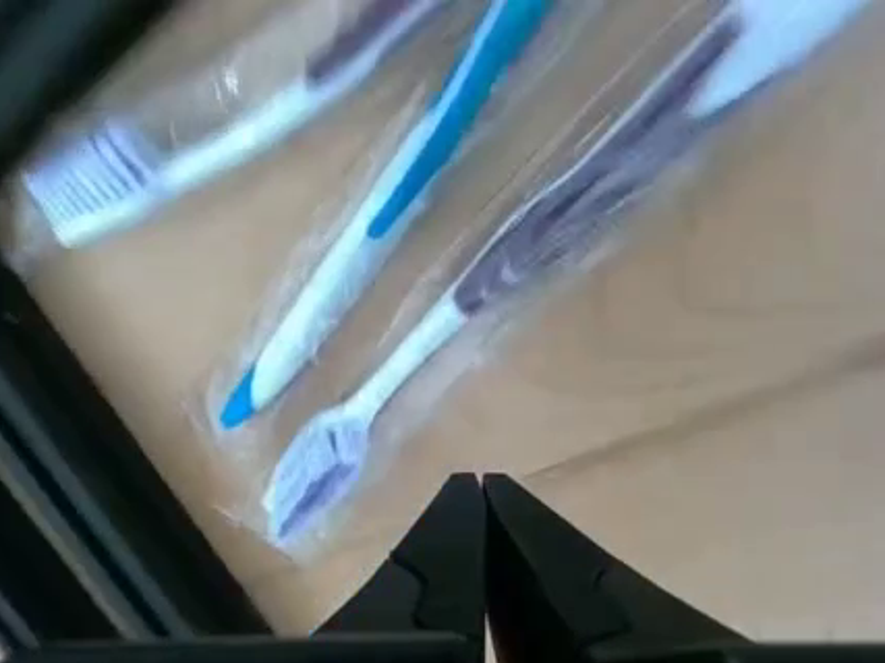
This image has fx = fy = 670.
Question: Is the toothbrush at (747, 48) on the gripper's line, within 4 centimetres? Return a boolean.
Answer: false

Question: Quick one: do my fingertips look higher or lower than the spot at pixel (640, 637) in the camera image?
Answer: higher

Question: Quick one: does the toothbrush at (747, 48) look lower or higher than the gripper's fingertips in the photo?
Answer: higher

